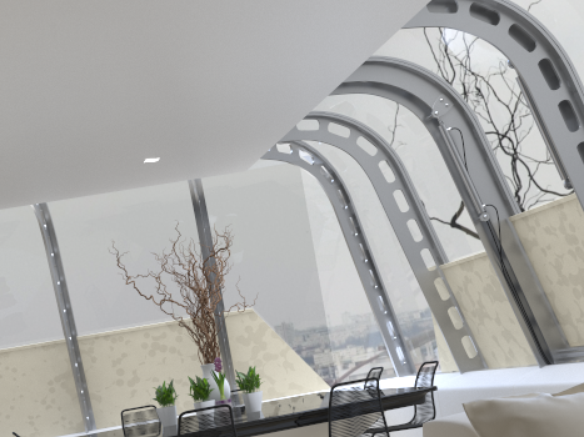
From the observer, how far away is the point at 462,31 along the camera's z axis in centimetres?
773

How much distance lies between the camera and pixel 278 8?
5.79 m

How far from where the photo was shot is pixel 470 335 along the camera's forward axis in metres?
10.1

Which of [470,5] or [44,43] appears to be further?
[470,5]

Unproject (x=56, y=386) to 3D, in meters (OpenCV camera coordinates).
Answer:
(-2.46, 1.77, 11.68)

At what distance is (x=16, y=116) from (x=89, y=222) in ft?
14.6

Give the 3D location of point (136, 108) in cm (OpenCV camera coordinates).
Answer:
(-100, -71, 737)

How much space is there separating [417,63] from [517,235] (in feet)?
5.03

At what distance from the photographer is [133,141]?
835 cm

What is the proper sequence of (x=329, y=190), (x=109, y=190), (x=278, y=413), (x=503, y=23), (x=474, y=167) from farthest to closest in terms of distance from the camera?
(x=329, y=190) > (x=109, y=190) > (x=474, y=167) > (x=278, y=413) > (x=503, y=23)

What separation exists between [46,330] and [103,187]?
2347mm

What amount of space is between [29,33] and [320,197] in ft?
20.7

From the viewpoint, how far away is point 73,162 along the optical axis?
876 cm

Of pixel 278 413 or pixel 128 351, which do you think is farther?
pixel 128 351

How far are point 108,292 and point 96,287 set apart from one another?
0.13 metres

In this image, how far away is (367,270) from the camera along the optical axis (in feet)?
38.2

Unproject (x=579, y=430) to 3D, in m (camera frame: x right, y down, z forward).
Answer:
(0.76, 0.56, 2.87)

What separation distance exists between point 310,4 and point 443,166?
382 cm

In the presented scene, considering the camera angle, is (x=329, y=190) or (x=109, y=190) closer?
(x=109, y=190)

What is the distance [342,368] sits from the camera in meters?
11.9

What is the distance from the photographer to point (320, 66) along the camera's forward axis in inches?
279

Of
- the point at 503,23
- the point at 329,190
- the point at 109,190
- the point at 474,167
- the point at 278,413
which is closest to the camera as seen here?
the point at 503,23

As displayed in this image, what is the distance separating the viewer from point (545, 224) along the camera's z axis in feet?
26.6
